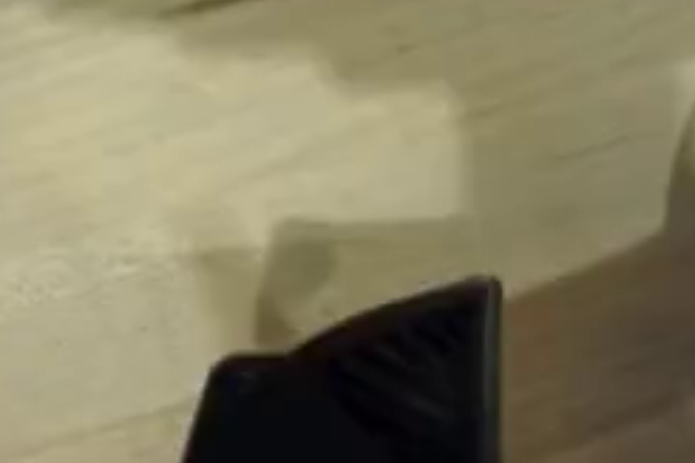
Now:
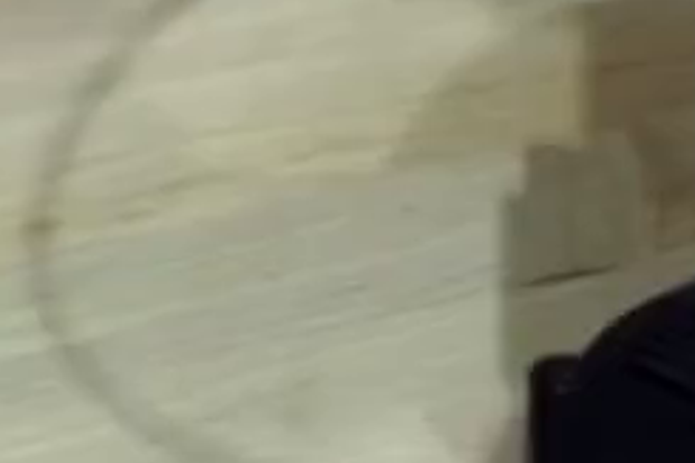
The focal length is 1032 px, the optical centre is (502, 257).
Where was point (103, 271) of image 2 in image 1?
out of view
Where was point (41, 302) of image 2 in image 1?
out of view
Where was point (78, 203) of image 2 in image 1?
out of view
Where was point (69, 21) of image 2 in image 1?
out of view
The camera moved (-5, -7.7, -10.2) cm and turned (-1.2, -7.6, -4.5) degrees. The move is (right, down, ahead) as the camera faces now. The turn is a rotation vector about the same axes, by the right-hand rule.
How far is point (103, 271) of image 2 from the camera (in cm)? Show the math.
In image 1: out of view, so can't triangulate
Depth ≈ 34.7 cm
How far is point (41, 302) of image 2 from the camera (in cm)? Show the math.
In image 1: out of view, so can't triangulate
Depth ≈ 34.7 cm
